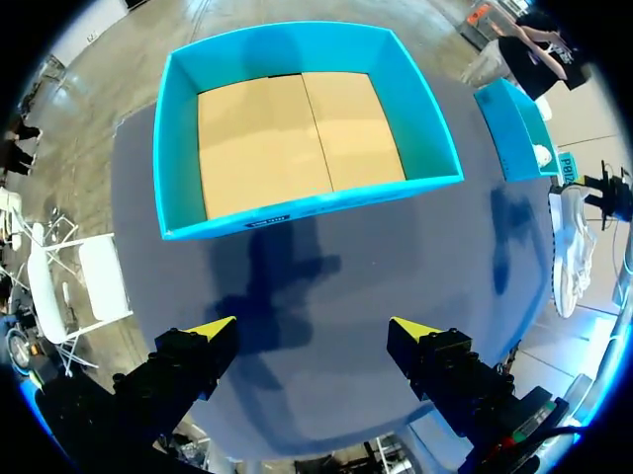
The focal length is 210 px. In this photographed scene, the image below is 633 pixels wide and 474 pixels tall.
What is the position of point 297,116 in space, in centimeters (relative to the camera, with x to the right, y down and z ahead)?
(-3.1, -22.3, 32.1)

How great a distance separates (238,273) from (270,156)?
19.8 centimetres

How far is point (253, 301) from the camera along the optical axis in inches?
12.89

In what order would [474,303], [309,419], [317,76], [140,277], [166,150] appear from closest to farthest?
[166,150]
[140,277]
[317,76]
[309,419]
[474,303]

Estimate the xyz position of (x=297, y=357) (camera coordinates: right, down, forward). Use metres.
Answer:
(-0.032, 0.214, 0.341)

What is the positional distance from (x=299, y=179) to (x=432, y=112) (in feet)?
0.779

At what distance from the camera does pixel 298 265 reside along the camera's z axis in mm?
335

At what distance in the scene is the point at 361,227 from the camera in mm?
348

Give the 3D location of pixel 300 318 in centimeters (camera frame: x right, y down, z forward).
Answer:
(-2.5, 13.1, 33.9)

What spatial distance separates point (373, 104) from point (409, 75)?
0.118m

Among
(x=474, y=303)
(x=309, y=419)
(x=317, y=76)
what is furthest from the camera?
(x=474, y=303)

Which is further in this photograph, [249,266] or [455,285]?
[455,285]

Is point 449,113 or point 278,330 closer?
point 278,330

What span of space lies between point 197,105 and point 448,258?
1.949 ft

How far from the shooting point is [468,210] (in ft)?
1.263

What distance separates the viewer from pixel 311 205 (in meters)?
0.204

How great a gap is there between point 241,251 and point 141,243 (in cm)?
20.8

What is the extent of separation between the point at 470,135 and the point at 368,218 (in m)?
0.403

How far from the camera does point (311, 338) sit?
343mm

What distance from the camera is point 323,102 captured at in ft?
1.069

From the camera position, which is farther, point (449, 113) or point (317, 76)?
point (449, 113)

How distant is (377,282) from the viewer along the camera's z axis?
0.356m

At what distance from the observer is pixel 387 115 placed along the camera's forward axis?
0.337 meters
